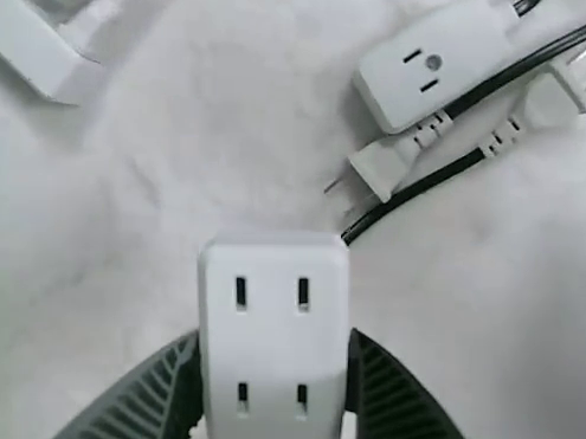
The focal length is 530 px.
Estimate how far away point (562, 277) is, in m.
0.22
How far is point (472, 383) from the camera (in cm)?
23.0
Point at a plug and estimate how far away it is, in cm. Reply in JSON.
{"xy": [272, 301], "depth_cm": 10.5}
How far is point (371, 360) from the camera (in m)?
0.11
